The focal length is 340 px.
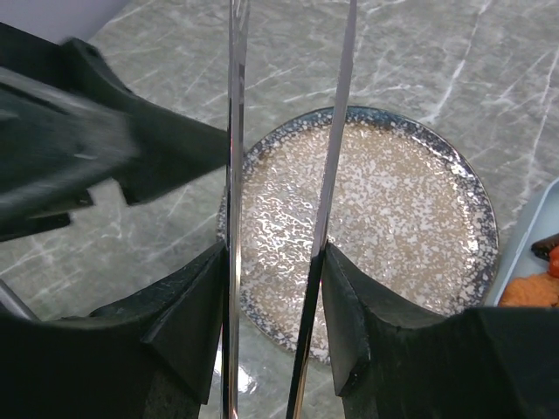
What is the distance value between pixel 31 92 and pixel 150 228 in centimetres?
31.6

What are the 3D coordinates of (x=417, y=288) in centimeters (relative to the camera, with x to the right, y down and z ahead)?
(12.5, 7.8, 32.8)

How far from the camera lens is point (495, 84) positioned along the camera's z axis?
0.41m

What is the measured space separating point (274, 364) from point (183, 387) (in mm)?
264

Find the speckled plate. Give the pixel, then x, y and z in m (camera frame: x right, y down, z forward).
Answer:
(383,218), at (0.101, 0.011, 0.355)

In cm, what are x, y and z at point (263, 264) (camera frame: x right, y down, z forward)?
(-2.3, 5.8, 35.1)

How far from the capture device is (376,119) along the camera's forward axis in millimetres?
386

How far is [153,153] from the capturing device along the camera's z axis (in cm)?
18.4

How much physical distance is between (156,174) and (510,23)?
0.48 meters

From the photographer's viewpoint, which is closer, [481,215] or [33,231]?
[33,231]

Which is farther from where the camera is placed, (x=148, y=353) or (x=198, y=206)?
(x=198, y=206)

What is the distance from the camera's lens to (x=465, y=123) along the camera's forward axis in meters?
0.39

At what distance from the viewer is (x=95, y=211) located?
0.40 meters

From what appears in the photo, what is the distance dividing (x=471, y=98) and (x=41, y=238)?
53.1 centimetres

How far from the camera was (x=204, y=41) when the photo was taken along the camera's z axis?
0.47m

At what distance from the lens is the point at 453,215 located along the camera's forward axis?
34.8cm

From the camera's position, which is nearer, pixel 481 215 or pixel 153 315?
pixel 153 315

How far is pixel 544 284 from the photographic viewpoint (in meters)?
0.30
